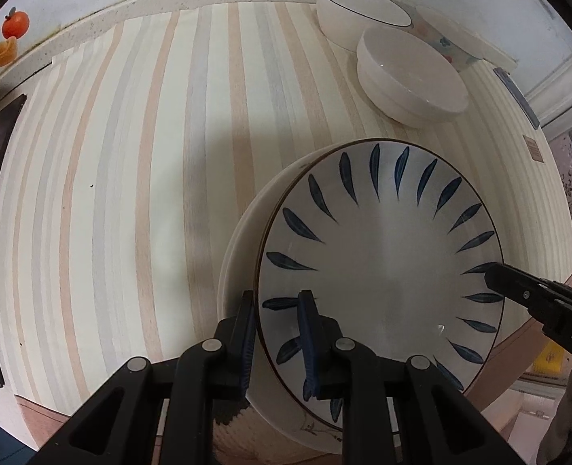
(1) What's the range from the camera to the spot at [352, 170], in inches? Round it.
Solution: Approx. 6 in.
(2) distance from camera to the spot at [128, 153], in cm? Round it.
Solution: Approx. 17 cm.
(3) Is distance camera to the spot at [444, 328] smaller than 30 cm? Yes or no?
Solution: Yes.
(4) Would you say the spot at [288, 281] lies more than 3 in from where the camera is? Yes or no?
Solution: Yes.
